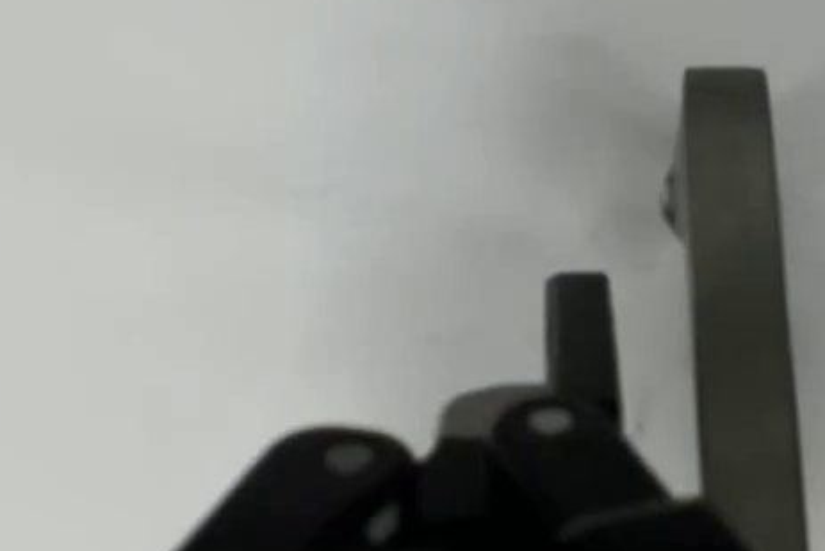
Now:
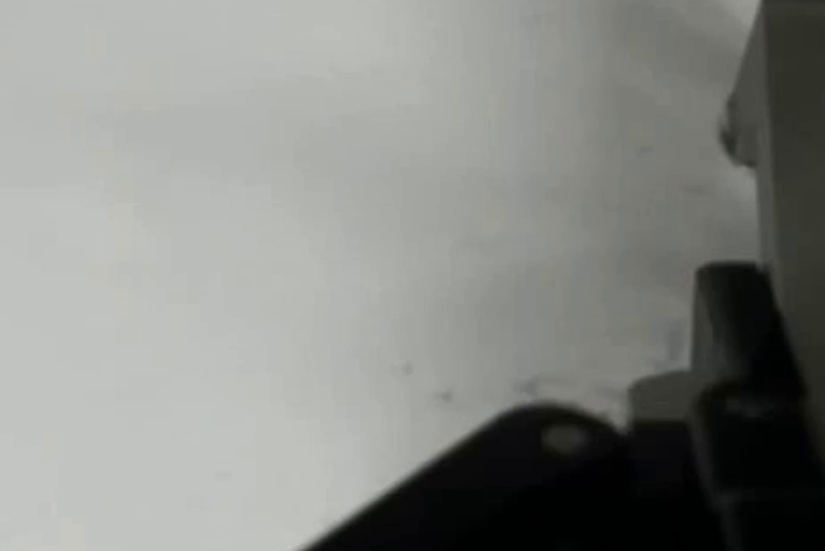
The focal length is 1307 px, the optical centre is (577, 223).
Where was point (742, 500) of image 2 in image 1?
on the gripper
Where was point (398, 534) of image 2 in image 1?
on the gripper
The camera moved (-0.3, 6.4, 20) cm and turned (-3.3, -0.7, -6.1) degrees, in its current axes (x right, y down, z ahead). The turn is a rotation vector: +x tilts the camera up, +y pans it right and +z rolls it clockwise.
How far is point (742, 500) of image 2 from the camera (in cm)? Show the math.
In image 1: it moves with the camera, so can't triangulate
Estimated depth ≈ 10.5 cm
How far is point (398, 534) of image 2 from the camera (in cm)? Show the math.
In image 1: it moves with the camera, so can't triangulate
Estimated depth ≈ 10.6 cm
